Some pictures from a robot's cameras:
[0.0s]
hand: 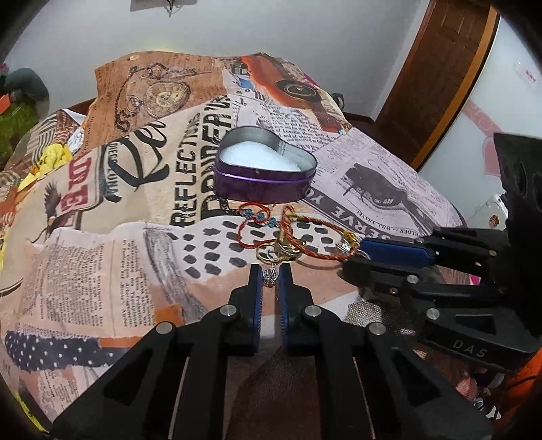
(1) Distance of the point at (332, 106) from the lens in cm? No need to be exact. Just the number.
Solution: 60
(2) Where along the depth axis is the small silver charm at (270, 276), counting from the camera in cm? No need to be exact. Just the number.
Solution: 13
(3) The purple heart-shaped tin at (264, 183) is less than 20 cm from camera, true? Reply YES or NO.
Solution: YES
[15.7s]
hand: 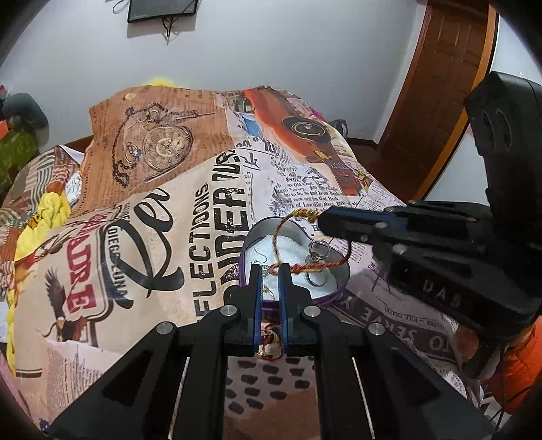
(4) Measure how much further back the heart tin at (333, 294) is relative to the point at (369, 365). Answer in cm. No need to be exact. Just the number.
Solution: 10
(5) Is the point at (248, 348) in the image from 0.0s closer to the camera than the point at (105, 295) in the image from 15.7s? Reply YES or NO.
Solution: YES
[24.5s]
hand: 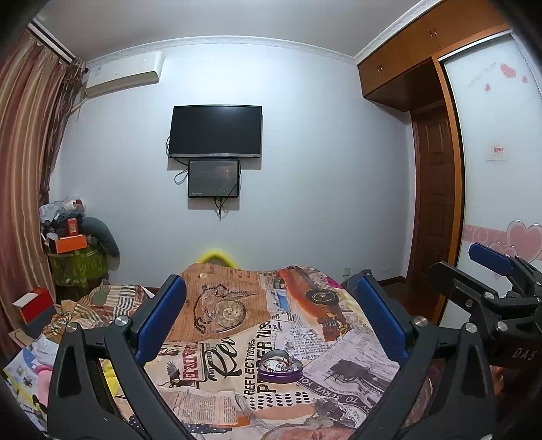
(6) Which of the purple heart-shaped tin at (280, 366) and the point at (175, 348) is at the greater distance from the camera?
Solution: point at (175, 348)
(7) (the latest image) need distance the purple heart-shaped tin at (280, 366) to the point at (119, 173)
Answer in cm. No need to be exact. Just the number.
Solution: 180
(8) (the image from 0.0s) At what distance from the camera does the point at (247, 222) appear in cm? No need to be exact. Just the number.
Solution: 17
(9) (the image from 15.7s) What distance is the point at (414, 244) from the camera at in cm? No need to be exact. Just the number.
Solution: 8
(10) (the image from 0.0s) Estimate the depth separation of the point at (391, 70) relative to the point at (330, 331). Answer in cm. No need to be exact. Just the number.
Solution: 136
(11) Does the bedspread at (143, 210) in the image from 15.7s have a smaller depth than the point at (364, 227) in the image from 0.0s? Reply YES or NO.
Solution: NO
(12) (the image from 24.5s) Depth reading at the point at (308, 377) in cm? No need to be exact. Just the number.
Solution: 36
